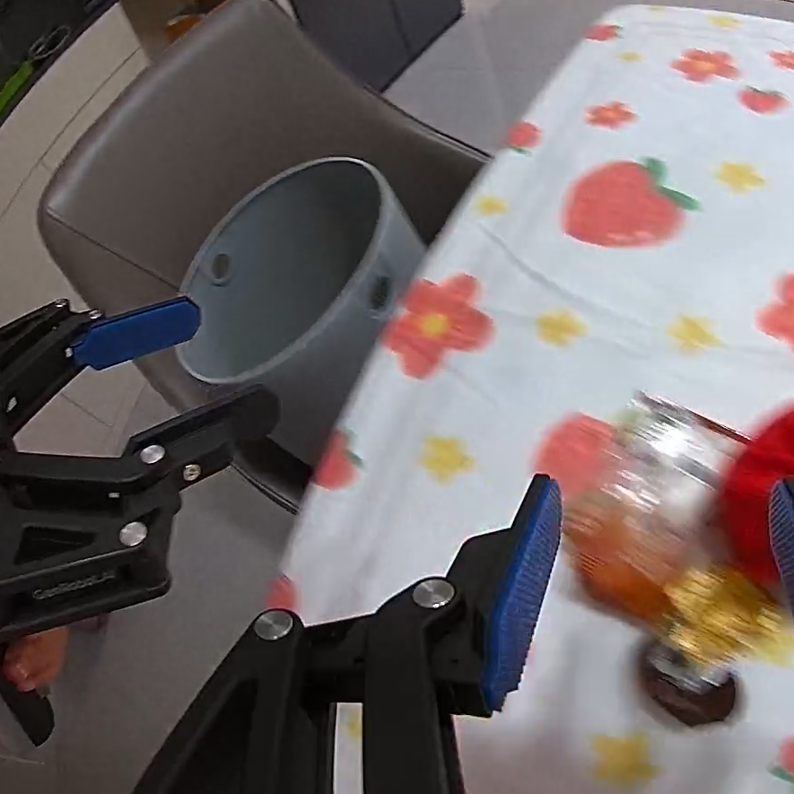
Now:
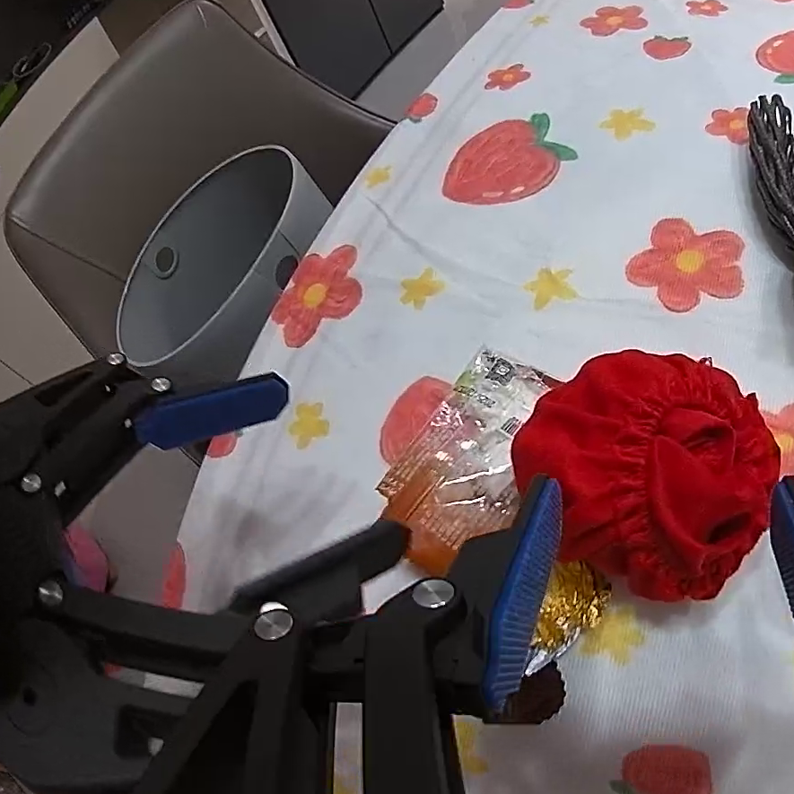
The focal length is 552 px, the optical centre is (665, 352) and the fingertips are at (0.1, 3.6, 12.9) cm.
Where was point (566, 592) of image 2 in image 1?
[739, 609]
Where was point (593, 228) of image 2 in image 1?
[724, 278]
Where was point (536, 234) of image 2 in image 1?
[670, 281]
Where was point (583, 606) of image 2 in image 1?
[755, 620]
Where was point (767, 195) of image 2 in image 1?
out of view
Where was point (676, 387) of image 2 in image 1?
out of view
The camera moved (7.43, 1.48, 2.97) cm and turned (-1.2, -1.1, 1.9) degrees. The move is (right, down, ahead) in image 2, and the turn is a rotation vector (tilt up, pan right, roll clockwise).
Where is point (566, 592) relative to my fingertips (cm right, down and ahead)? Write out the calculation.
Same point in image 1: (739, 609)
Lens distortion: too large to triangulate
Depth ≈ 17.4 cm
Right of the camera ≈ -3.4 cm
Down from the camera ≈ 8.2 cm
Offset = (right, down, depth) - fingertips = (-3.4, 8.2, 17.4) - (0.1, 3.6, 12.9) = (-3.5, 4.6, 4.5) cm
Between the fingers? no
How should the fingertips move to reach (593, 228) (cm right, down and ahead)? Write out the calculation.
Same point in image 1: (724, 278)
Lens distortion: small
Corrected for the turn = (724, 278) rotated by (1.2, 1.1, -1.9) degrees = (732, 264)
Parallax in x = 732 - 593 = 139 px
Pixels from centre = 732 - 665 = 67 px
Depth = (focal length * move right - pixels from centre * move ahead) / parallax = (552 * 7.43 - 67 * 2.97) / 139 = (4101.36 - 198.99) / 139 = 3902.37 / 139 = 28.1 cm
Right of the camera ≈ -3.8 cm
Down from the camera ≈ -6.5 cm
Offset = (right, down, depth) - fingertips = (-3.8, -6.5, 28.1) - (0.1, 3.6, 12.9) = (-3.9, -10.1, 15.2) cm
Between the fingers? no
